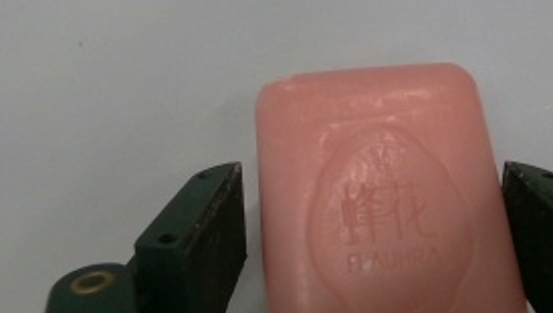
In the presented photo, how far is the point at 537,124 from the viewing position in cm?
11.8

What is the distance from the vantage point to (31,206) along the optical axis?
0.126 m

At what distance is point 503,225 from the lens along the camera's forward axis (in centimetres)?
8.0

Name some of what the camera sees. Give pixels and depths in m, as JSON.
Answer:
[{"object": "pink soap", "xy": [398, 237], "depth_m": 0.079}]

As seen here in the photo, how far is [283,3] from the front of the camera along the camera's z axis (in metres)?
0.140

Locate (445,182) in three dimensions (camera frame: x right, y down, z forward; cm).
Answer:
(3.2, 0.5, 8.1)

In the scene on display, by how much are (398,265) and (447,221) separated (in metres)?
0.013

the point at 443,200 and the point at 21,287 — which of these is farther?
the point at 21,287

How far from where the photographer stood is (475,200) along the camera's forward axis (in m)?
0.080

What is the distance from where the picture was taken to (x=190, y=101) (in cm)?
13.2

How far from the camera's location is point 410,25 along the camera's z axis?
13.3 cm

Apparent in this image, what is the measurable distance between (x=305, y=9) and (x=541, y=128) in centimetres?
7.9

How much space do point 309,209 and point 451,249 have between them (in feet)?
0.089

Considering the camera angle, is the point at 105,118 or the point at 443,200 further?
the point at 105,118

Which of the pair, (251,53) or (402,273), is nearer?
(402,273)

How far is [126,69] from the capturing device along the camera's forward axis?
0.453 feet

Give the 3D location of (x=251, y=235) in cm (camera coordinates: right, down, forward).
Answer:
(-0.6, 1.8, 10.2)

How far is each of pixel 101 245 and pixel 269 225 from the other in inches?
2.30
